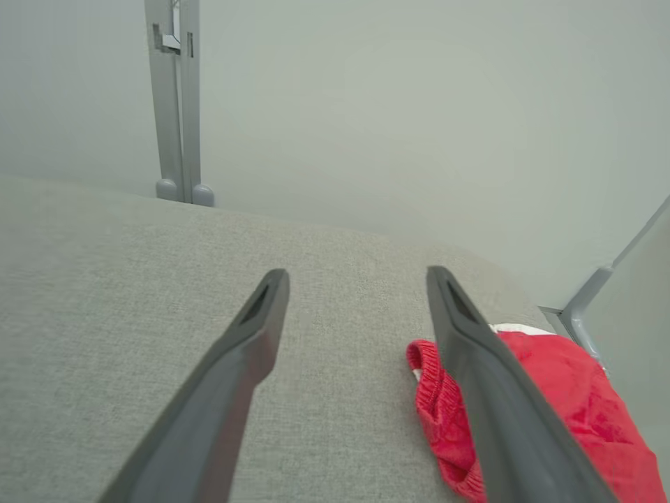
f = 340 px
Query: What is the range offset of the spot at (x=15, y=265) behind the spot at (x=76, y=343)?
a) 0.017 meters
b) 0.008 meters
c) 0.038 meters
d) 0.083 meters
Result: c
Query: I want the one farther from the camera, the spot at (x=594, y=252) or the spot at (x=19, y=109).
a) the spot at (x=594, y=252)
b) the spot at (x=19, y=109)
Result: a
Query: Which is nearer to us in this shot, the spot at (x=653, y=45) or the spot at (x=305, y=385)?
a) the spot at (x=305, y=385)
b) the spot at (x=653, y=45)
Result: a
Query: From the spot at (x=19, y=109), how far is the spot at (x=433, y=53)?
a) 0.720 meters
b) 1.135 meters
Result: a
